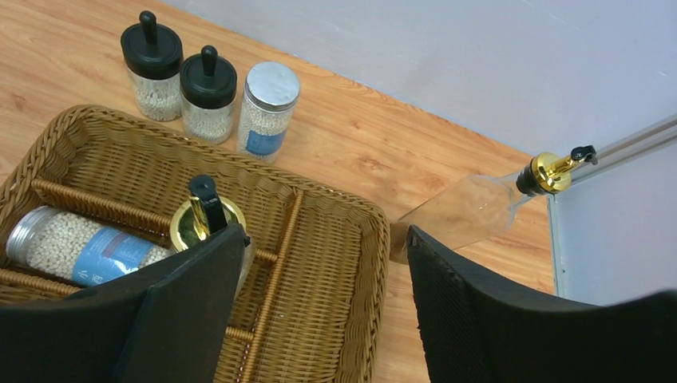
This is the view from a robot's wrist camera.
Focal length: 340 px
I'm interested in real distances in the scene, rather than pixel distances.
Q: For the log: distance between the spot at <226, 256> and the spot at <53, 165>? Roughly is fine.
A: The actual distance between the spot at <226, 256> and the spot at <53, 165> is close to 348 millimetres.
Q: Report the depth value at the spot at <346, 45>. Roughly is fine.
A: The picture puts the spot at <346, 45> at a depth of 538 millimetres.
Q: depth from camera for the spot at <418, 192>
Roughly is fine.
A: The picture puts the spot at <418, 192> at a depth of 554 millimetres.
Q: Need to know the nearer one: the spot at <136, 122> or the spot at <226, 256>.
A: Checking the spot at <136, 122> against the spot at <226, 256>, the one with less depth is the spot at <226, 256>.
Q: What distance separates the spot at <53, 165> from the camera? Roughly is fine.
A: Seen from the camera, the spot at <53, 165> lies at a depth of 358 millimetres.
